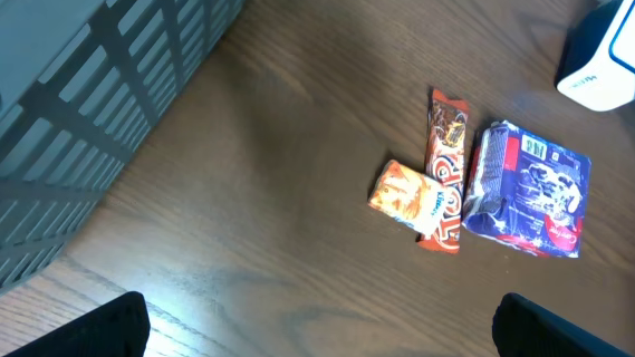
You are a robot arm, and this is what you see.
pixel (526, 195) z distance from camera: 375 mm.
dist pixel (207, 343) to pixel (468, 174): 336 mm.
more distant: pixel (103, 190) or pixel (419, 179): Pixel (419, 179).
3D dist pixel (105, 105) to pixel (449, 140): 331 mm.
